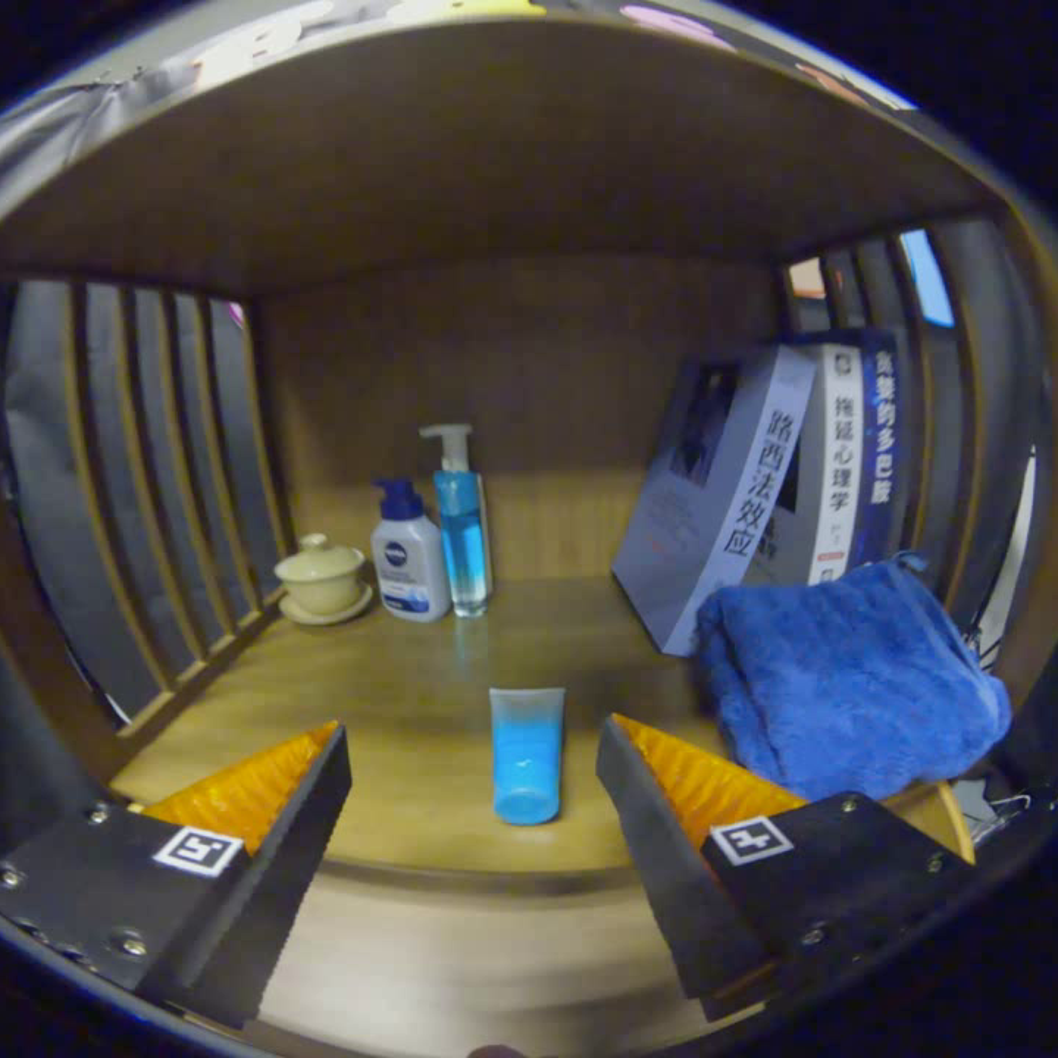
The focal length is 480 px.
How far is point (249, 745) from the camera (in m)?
0.264
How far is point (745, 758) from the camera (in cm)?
18.9
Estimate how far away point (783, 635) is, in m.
0.226
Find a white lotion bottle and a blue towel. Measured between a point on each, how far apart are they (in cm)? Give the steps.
White lotion bottle: at (409, 545), depth ~ 40.2 cm
Blue towel: at (866, 710), depth ~ 16.1 cm
Gap across the image ~ 26.0 cm
Depth gap = 40.2 - 16.1 = 24.1 cm
Straight-line distance = sqrt(gap across the image**2 + depth gap**2) = sqrt(26.0**2 + 24.1**2) = 35.5 cm
